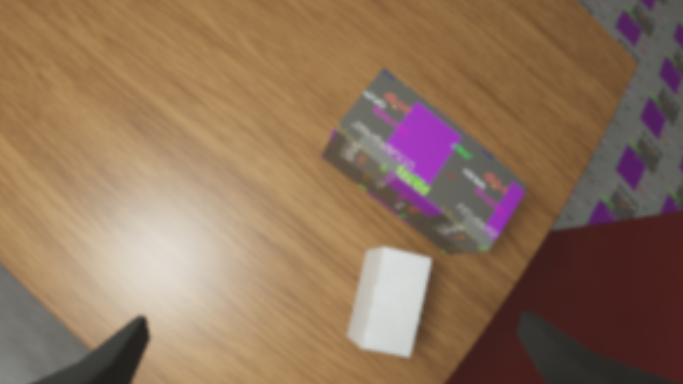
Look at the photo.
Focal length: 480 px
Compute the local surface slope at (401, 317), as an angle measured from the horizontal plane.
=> 0°
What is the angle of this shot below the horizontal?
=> 77°
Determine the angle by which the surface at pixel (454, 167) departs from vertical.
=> 90°
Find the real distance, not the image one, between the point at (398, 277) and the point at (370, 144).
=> 124 mm
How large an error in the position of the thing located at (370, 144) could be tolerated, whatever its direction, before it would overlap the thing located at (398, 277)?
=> 32 mm
